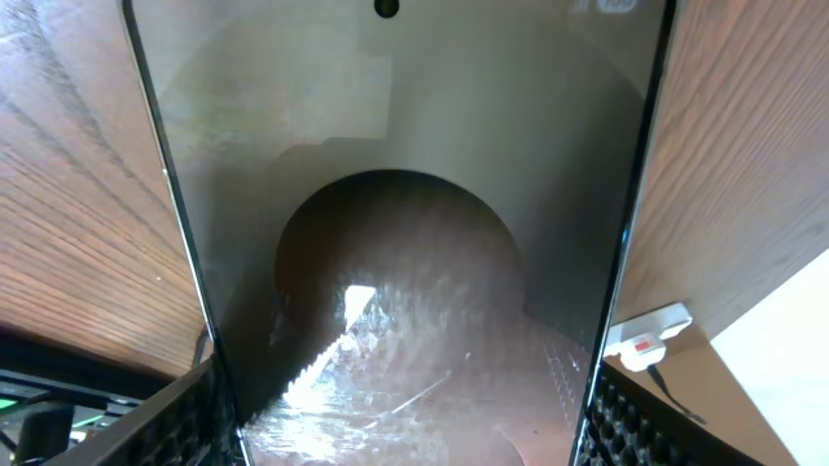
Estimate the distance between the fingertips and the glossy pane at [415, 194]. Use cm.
about 4.6 centimetres
